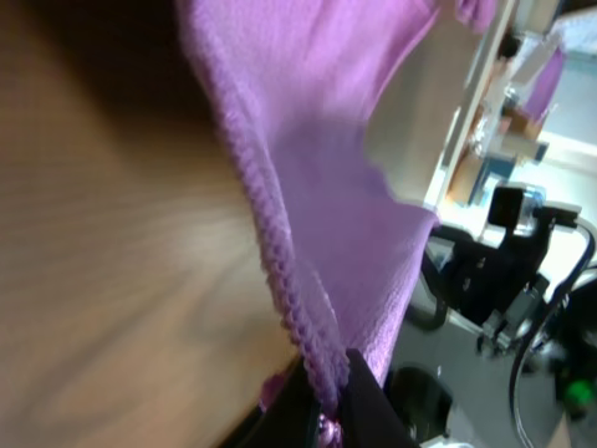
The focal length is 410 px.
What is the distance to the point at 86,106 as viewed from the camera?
0.132 m

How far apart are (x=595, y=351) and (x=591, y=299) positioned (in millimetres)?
52

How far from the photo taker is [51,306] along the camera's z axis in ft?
0.490

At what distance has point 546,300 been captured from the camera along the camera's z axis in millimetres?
327

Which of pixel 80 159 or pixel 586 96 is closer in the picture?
pixel 80 159

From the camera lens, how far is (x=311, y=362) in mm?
79

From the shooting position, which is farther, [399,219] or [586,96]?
[586,96]

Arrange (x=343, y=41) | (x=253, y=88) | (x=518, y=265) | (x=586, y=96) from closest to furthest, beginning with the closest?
(x=253, y=88) < (x=343, y=41) < (x=518, y=265) < (x=586, y=96)

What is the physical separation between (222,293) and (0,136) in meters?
0.160

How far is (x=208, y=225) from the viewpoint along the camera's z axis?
21.5 centimetres

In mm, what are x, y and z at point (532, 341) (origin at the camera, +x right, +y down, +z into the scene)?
(200, 100, 329)

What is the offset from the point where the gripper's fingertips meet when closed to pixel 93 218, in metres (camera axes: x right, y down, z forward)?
(-0.080, -0.036, 0.056)

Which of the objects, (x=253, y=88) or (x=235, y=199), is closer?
(x=253, y=88)

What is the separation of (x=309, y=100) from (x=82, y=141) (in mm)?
138

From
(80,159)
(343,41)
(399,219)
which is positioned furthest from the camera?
(343,41)

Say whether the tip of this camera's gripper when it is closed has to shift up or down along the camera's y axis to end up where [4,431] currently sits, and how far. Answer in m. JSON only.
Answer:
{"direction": "down", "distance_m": 0.041}

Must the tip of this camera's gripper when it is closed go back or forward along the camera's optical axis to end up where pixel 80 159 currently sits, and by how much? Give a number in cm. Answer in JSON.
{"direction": "forward", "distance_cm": 4.3}

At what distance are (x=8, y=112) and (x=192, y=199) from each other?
0.089 m

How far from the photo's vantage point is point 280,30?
0.649 feet

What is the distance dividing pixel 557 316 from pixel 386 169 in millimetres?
254

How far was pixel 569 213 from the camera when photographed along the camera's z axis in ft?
1.046

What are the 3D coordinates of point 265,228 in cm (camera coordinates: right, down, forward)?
(-0.8, 0.1, 9.5)

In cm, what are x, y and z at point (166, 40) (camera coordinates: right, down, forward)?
(-4.8, -6.6, 14.9)

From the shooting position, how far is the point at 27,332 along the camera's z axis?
0.145 m

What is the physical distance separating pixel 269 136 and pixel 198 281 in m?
0.088

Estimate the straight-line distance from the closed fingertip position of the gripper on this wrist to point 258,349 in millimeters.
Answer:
266

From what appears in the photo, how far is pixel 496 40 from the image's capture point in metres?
1.091
